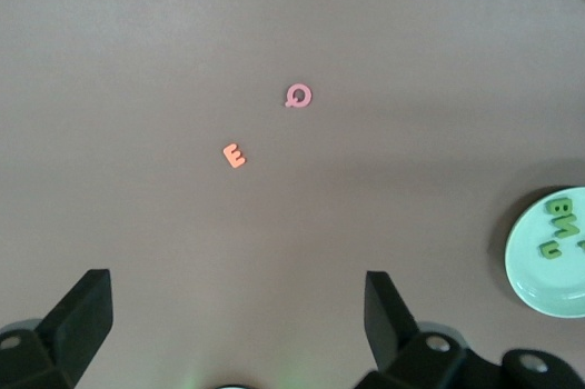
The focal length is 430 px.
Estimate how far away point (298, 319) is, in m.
0.669
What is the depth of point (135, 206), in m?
0.644
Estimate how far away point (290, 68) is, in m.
0.597
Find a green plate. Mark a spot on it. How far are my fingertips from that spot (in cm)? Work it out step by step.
Where the fingertips would meet: pixel (237, 295), depth ≈ 16.4 cm
Green plate: pixel (562, 247), depth ≈ 62.4 cm
Ahead = object depth − fingertip depth = 62.4 − 16.4 = 46.0 cm
Right of the fingertips ≈ 44.5 cm
Down from the fingertips ≈ 10.6 cm
Distance = √(ahead² + right² + down²) = √(46.0² + 44.5² + 10.6²) = 64.9 cm
